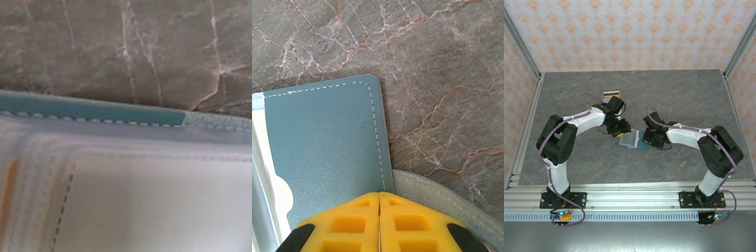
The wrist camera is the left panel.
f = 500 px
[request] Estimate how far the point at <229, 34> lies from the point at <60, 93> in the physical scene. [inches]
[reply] About 1.6 inches
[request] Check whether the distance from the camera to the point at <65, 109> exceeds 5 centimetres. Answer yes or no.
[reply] Yes
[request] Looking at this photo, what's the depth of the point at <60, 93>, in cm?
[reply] About 9.8 centimetres
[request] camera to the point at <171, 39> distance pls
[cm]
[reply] About 10.7 centimetres
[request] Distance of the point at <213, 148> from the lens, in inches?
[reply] About 4.1 inches
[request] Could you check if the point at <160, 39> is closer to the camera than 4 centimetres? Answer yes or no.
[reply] No
